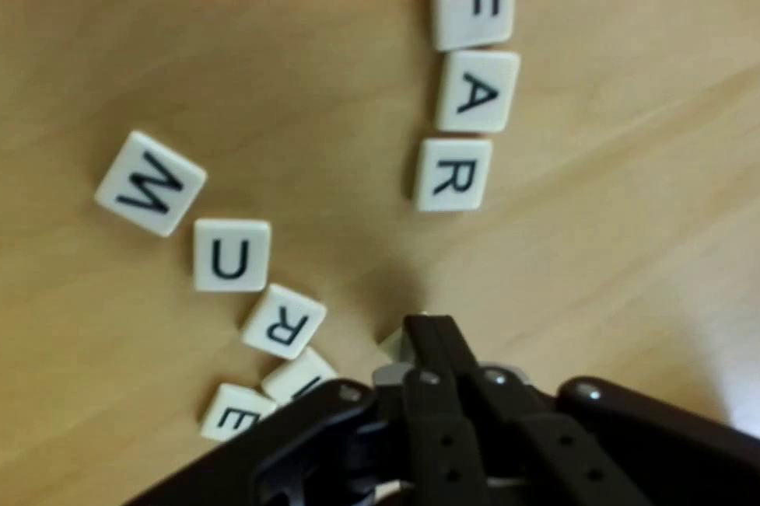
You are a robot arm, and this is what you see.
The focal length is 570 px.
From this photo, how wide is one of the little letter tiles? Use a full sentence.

The physical width of one of the little letter tiles comes out to 18 millimetres.

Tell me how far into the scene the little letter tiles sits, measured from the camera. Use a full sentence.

Along the camera's viewing axis, the little letter tiles are 141 millimetres out.

